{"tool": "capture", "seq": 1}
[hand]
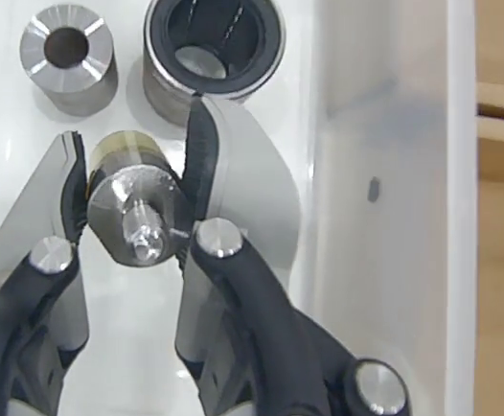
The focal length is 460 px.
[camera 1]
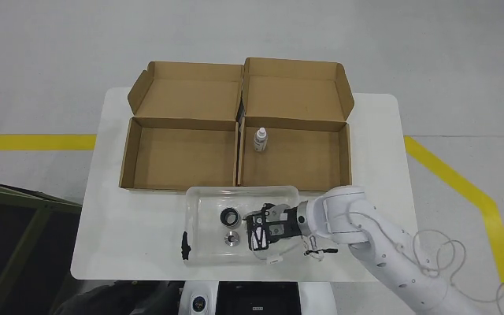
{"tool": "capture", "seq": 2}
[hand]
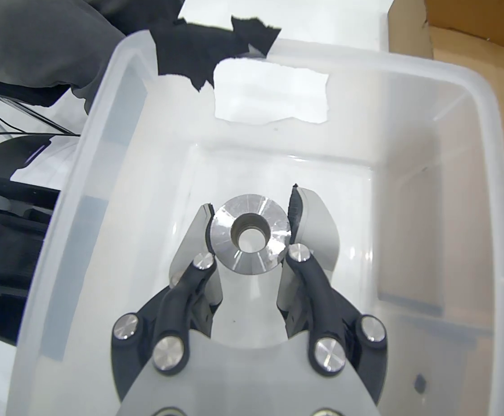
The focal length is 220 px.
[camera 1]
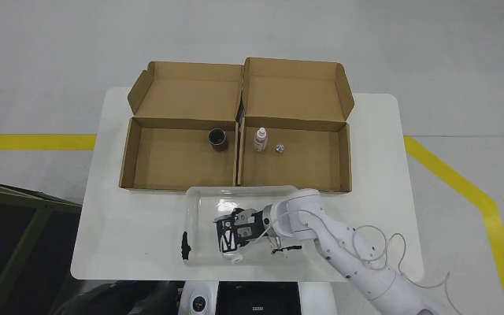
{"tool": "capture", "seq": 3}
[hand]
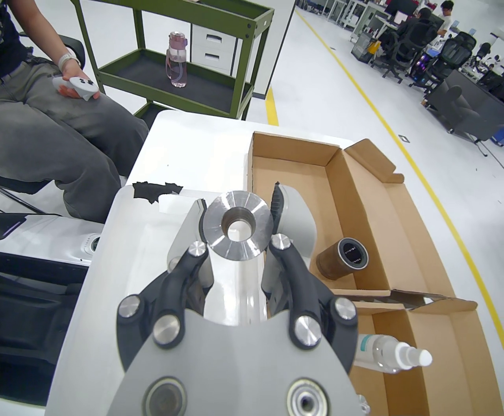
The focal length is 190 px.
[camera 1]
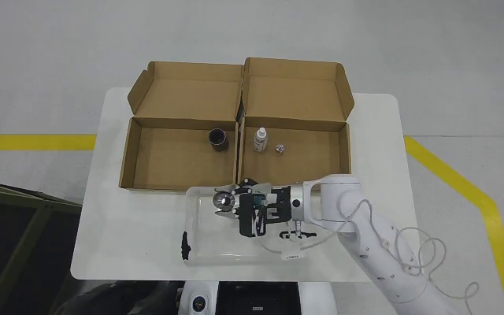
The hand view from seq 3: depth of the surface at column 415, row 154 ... 185 cm
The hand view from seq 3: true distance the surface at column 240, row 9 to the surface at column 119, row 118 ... 67 cm
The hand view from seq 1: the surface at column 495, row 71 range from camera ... 26 cm
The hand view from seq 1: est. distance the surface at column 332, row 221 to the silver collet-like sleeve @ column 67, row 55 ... 14 cm
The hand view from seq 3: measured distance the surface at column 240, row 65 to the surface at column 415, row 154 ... 217 cm
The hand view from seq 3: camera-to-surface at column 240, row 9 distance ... 73 cm
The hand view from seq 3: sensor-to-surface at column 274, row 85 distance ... 205 cm
